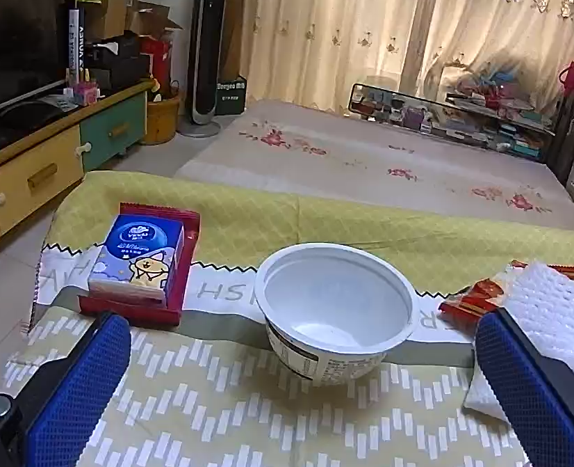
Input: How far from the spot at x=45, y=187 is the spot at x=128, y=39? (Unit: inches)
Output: Best guess: 33.3 inches.
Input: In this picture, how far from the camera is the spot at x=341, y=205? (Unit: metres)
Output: Roughly 0.364 metres.
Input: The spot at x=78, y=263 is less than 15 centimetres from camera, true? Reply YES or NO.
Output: NO
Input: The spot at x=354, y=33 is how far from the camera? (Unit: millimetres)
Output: The depth is 2459 millimetres.
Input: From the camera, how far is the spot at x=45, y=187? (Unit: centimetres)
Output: That's 136.1 centimetres.
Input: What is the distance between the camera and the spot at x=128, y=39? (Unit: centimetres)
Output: I'd estimate 175.3 centimetres.
